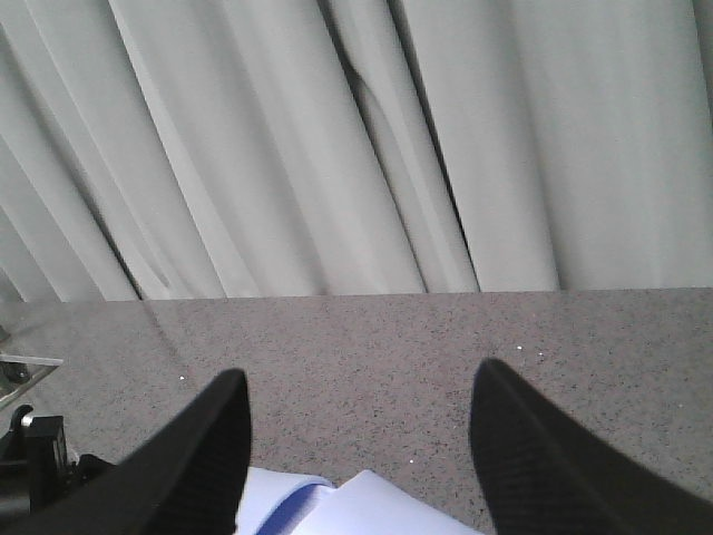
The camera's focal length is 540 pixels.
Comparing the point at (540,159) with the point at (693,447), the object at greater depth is the point at (540,159).
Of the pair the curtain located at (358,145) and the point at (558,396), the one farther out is the curtain located at (358,145).
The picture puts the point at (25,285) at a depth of 1199 mm.
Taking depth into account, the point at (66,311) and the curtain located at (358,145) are 772 mm apart.
